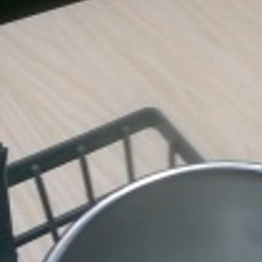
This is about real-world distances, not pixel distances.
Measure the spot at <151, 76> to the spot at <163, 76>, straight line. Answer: Approximately 1.0 centimeters.
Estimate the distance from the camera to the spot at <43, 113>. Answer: Approximately 39.5 centimeters.
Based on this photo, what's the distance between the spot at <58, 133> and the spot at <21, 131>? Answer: Approximately 2.7 centimeters.
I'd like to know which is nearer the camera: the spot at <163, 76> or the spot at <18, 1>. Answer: The spot at <163, 76>.
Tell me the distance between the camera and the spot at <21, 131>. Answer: Approximately 38.3 centimeters.
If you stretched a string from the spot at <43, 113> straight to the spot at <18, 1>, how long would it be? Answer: Approximately 63.2 centimeters.
